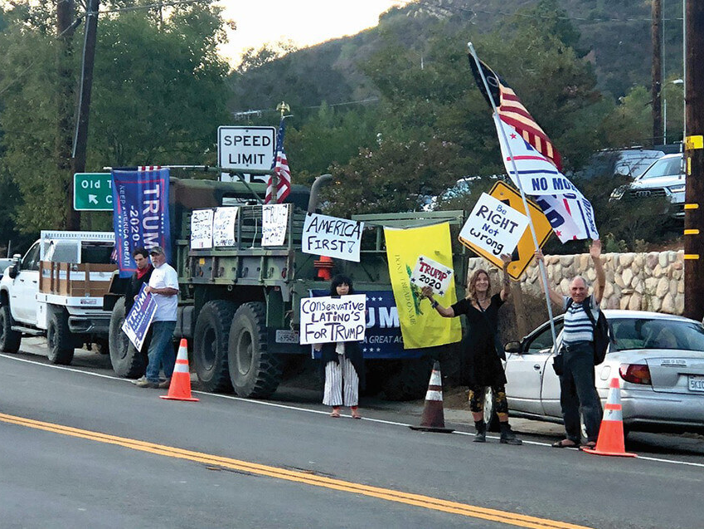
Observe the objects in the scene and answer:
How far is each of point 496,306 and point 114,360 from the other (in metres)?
8.42

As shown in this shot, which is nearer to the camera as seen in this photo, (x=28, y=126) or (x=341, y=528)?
(x=341, y=528)

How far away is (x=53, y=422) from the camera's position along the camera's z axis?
43.8 ft

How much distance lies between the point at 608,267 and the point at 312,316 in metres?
7.44

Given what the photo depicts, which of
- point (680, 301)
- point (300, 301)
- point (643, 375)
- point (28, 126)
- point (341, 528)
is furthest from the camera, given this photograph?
point (28, 126)

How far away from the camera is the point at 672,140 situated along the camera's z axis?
47.3m

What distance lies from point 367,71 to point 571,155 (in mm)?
34484

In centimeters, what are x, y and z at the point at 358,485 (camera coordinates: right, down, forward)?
(5, 160, 984)

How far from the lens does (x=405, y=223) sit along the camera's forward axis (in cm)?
1787

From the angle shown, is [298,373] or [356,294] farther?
[298,373]

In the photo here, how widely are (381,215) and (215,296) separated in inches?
102

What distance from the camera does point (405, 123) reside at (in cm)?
6074

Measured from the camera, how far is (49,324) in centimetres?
2257

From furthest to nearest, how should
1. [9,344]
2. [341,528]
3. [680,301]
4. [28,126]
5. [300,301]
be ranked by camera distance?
[28,126] > [9,344] > [680,301] > [300,301] > [341,528]

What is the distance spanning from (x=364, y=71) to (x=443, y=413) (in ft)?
161

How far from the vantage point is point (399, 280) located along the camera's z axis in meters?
17.0

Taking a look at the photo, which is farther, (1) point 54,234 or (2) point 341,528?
(1) point 54,234

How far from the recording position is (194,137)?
44.2m

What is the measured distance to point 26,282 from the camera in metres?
24.0

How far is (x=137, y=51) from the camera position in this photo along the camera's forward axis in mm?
42687

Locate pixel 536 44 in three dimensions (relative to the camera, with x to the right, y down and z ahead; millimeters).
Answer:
(6175, -7371, 45628)

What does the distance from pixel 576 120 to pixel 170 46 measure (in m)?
16.9

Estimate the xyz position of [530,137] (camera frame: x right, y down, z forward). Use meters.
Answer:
(2.04, -1.46, 15.60)
